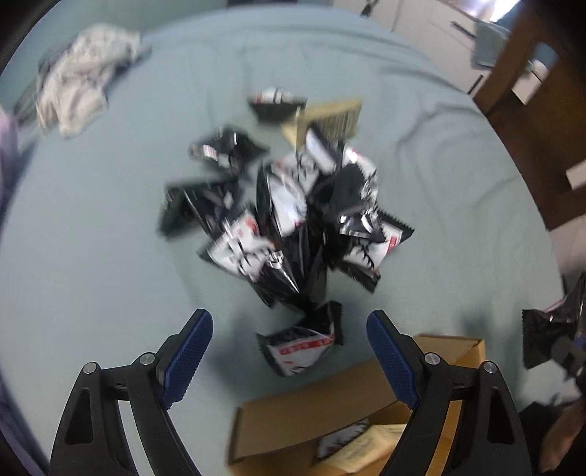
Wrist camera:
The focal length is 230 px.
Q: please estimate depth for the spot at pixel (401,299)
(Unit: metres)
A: about 0.178 m
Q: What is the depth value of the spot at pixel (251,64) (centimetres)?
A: about 24.3 cm
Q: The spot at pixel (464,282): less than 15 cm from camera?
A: no
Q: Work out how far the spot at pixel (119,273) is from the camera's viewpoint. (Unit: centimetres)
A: about 15.8 cm
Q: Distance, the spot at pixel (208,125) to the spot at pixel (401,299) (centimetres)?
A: about 25.7 cm
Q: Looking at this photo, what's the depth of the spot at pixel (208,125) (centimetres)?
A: about 20.5 cm
